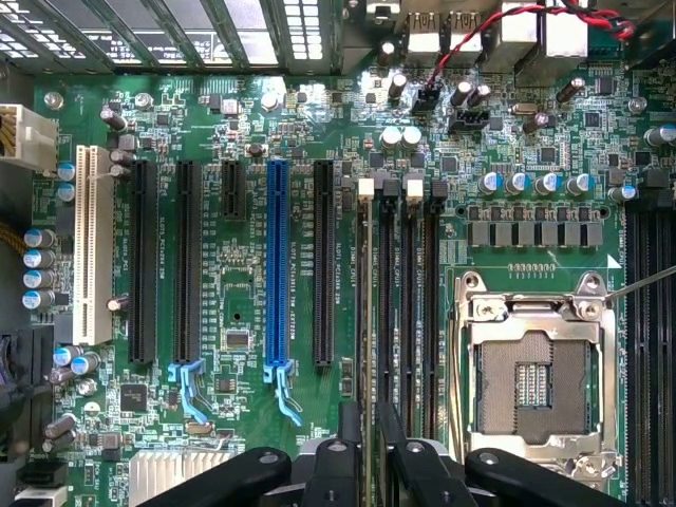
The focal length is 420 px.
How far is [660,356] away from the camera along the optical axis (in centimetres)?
18.6

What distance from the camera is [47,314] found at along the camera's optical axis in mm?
190

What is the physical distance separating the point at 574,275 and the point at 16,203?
0.258 meters

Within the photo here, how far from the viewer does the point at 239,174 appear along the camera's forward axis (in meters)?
0.185

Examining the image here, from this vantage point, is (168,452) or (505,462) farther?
(168,452)

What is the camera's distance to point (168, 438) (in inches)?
7.47

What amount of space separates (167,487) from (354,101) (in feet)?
0.632

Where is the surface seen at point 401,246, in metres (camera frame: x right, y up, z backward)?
(0.030, 0.005, -0.191)

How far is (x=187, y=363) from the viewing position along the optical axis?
183mm

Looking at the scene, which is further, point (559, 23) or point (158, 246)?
point (158, 246)

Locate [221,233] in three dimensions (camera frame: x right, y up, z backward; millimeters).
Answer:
(-53, 11, -192)

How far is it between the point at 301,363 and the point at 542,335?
4.36 inches

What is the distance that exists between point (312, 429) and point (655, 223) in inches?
7.20

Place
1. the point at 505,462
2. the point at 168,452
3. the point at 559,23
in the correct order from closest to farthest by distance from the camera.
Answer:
1. the point at 505,462
2. the point at 559,23
3. the point at 168,452

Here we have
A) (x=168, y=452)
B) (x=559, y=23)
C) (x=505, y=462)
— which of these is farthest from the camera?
(x=168, y=452)

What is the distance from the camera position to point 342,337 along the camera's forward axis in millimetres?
191

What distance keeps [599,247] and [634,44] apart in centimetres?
9.4

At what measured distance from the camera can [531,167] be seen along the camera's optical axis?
19.3 centimetres

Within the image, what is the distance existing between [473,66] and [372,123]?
0.179 ft

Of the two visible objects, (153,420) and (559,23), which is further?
(153,420)

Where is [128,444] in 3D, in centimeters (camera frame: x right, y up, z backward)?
(-9.6, -8.5, -18.9)

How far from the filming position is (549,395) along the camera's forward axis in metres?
0.188

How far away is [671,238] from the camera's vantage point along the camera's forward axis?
0.619 feet
